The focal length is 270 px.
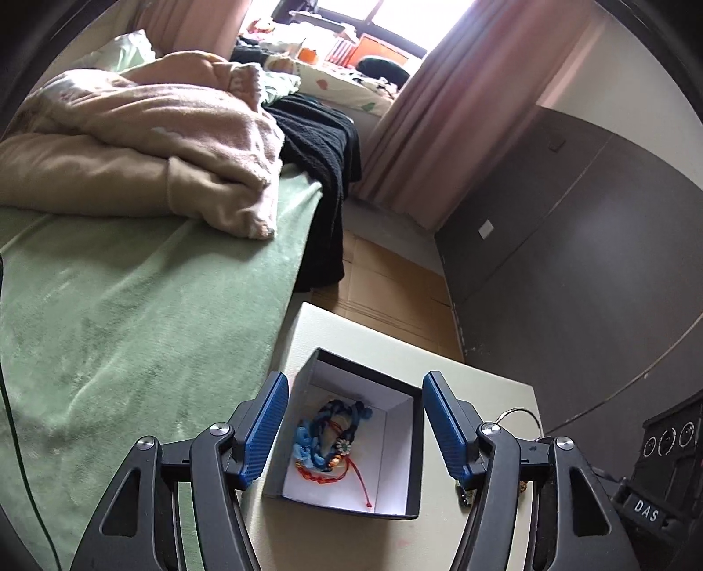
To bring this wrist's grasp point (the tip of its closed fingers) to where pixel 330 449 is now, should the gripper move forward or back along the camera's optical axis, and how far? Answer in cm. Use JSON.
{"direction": "forward", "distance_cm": 6.3}

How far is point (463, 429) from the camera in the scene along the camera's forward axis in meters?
0.077

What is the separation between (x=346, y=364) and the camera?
20.8cm

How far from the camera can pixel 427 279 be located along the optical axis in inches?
52.24

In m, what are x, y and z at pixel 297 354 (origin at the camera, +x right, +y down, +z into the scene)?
(-0.053, 0.047, 0.252)

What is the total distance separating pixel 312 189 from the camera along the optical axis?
47.7 centimetres

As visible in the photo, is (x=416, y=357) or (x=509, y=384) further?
(x=509, y=384)

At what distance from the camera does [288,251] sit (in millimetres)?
353

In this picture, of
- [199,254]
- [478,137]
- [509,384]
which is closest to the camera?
[199,254]

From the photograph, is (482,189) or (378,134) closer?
(378,134)

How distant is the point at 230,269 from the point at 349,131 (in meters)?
0.871

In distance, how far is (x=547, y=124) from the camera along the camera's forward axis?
0.875 m

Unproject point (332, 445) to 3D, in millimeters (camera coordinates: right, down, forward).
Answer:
(-17, 113, 198)

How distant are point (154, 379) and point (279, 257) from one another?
0.706 feet

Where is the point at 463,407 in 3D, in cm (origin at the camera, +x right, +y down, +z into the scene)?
(4.1, 3.8, 9.0)

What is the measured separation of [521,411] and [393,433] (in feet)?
0.902

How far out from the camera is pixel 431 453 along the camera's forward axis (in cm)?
24.8

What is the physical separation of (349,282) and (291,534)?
3.083ft

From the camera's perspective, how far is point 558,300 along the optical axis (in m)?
0.715

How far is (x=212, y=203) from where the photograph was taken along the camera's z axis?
0.268 metres

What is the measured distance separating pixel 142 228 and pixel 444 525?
466 millimetres

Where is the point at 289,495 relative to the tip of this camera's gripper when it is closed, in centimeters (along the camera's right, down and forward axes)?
(-4.8, 10.9, 3.3)

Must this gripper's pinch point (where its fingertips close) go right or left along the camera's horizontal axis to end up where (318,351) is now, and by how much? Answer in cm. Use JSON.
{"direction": "left", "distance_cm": 2.6}

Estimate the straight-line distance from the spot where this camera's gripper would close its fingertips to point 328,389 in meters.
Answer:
0.116

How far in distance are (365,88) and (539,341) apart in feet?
4.765

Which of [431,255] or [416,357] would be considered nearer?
[416,357]

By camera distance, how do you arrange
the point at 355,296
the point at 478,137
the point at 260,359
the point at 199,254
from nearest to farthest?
the point at 260,359, the point at 199,254, the point at 355,296, the point at 478,137
